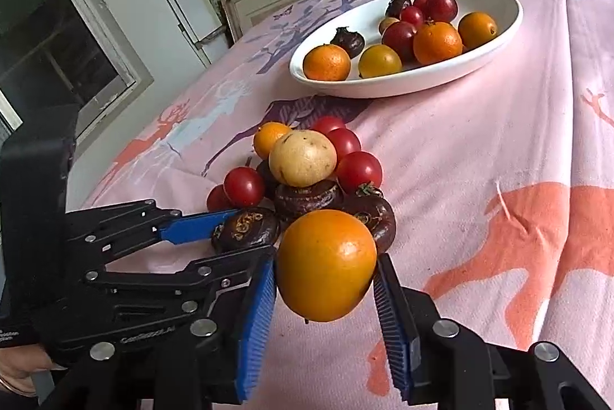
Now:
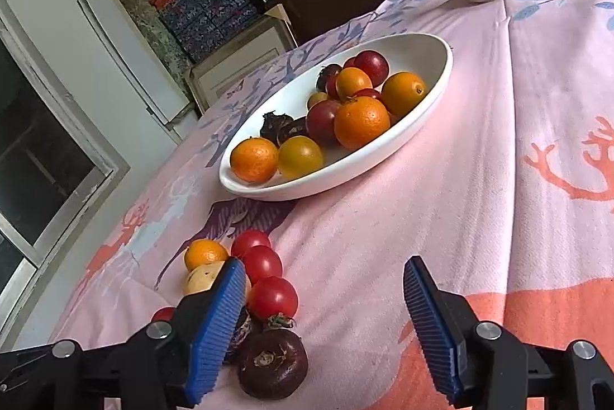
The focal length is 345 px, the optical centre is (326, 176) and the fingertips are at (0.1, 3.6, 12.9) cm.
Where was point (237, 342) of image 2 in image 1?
[323, 203]
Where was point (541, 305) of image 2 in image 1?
[599, 198]
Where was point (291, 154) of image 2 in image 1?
[374, 58]
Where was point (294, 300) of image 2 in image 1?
[380, 175]
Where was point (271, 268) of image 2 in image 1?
[354, 149]
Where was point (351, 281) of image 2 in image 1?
[432, 166]
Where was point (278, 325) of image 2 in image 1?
[367, 193]
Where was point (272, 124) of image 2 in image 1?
[343, 38]
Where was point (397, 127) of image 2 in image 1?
[471, 53]
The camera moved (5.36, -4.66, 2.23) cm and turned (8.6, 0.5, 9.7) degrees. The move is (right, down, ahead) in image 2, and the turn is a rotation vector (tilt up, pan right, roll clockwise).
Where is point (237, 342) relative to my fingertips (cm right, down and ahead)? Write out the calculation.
In image 1: (323, 203)
Lens distortion: too large to triangulate
Depth ≈ 18.1 cm
Right of the camera ≈ -5.2 cm
Down from the camera ≈ 9.7 cm
Offset = (right, down, depth) - fingertips = (-5.2, 9.7, 18.1) - (0.1, 3.6, 12.9) = (-5.3, 6.1, 5.2) cm
Between the fingers? no
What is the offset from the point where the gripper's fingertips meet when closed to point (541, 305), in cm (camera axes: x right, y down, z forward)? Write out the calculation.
In image 1: (599, 198)
Lens distortion: too large to triangulate
Depth ≈ 11.6 cm
Right of the camera ≈ 9.0 cm
Down from the camera ≈ 5.4 cm
Offset = (right, down, depth) - fingertips = (9.0, 5.4, 11.6) - (0.1, 3.6, 12.9) = (8.9, 1.8, -1.3) cm
Between the fingers? no
